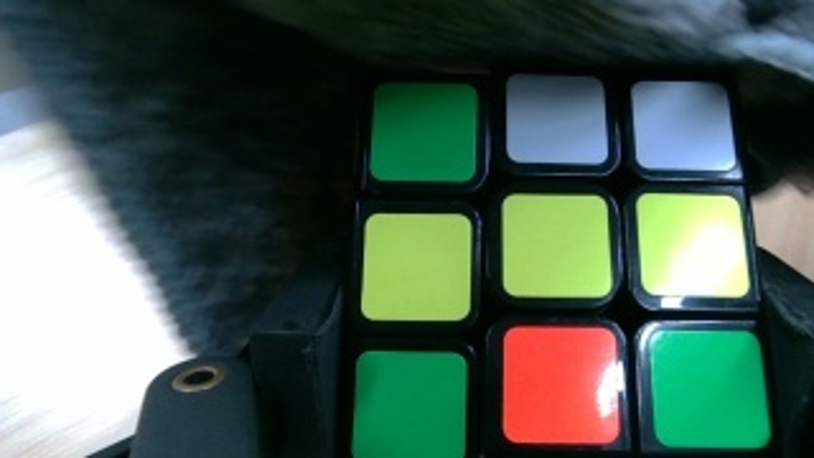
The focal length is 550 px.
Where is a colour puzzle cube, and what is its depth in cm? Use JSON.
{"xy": [555, 334], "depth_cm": 8.3}
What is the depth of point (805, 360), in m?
0.07
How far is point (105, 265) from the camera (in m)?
0.28
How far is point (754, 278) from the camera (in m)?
0.09
